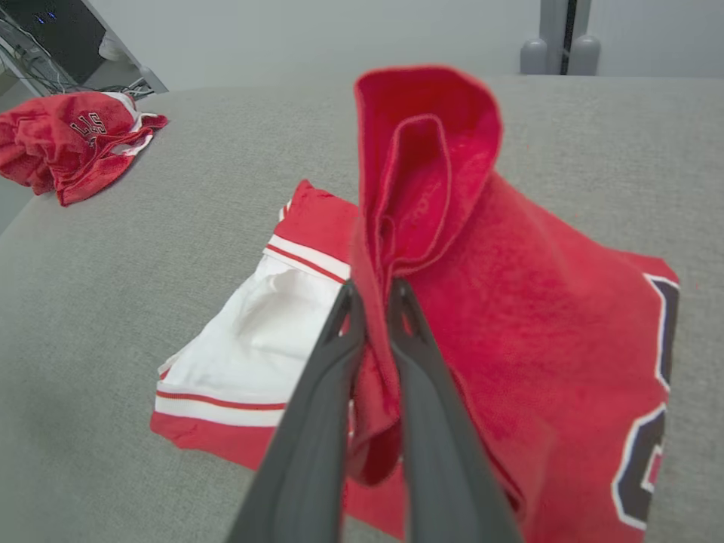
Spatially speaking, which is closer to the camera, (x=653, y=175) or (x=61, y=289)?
(x=653, y=175)

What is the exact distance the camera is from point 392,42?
24.71 inches

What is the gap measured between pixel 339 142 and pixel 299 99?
0.120 meters

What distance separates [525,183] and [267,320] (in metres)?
0.192

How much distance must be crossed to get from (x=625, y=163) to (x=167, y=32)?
993mm

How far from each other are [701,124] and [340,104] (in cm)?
30.1

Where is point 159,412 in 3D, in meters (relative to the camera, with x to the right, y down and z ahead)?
(-0.118, 0.083, 0.221)

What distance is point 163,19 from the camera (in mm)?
812

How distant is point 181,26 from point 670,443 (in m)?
1.045

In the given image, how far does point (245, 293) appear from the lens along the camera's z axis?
9.59 inches

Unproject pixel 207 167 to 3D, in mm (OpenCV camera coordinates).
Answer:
(-156, -106, 380)

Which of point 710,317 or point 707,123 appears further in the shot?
point 707,123

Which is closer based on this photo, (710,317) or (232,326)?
(710,317)

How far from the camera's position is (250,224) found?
309 millimetres

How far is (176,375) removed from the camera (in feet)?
0.731

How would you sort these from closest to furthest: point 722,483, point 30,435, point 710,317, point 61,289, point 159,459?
point 722,483
point 710,317
point 159,459
point 30,435
point 61,289

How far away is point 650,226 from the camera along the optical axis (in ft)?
0.669

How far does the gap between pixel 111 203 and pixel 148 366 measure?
22.5 centimetres

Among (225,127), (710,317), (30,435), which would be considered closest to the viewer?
(710,317)

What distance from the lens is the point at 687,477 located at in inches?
5.78

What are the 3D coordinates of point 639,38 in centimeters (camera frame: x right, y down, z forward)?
(38.1, -32.0, 46.9)

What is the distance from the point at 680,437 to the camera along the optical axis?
0.154m

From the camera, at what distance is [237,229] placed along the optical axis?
0.311 meters
